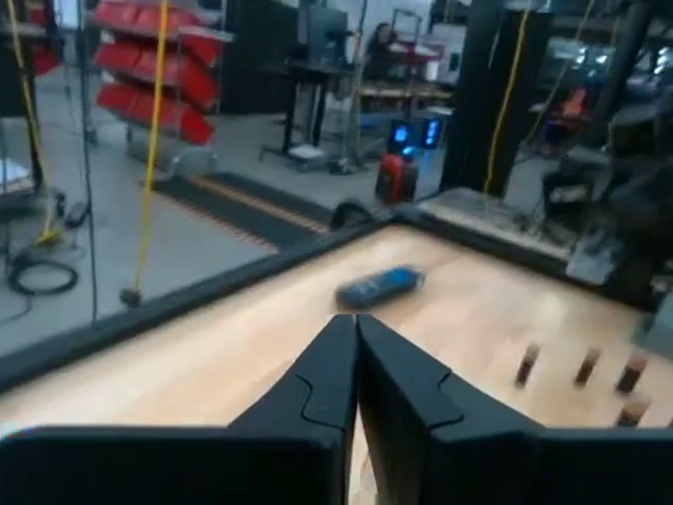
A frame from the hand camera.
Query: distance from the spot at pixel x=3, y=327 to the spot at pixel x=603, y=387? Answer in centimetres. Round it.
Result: 198 centimetres.
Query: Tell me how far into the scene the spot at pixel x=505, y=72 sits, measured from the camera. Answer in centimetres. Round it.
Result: 403 centimetres.
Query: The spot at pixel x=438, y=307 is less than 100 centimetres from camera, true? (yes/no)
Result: Yes.
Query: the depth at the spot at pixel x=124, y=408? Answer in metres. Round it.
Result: 0.33 metres.
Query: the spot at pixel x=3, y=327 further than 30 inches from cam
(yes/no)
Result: Yes.
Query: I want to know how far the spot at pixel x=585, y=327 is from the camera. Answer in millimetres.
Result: 589 millimetres.
